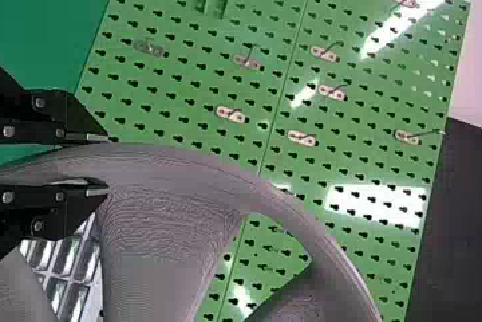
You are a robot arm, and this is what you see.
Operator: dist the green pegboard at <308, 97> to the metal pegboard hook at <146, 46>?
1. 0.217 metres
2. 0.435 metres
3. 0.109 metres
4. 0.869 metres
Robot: 2.
